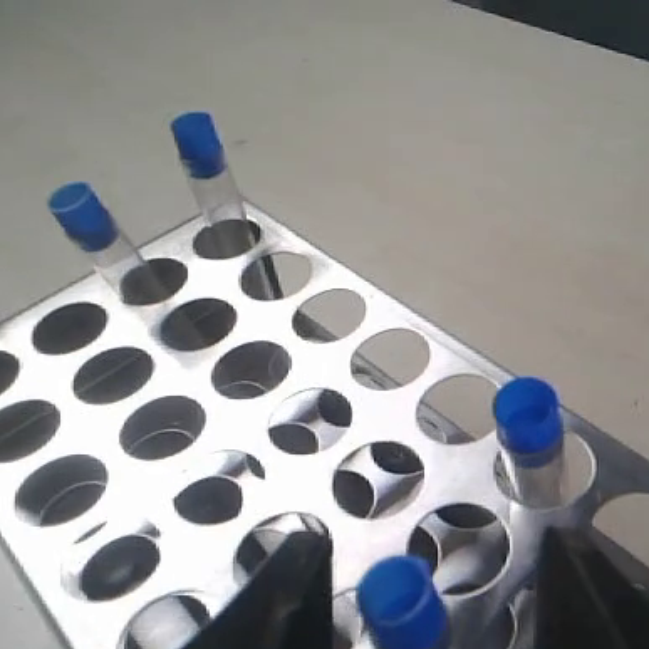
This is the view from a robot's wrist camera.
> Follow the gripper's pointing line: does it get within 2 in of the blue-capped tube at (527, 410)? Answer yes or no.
Yes
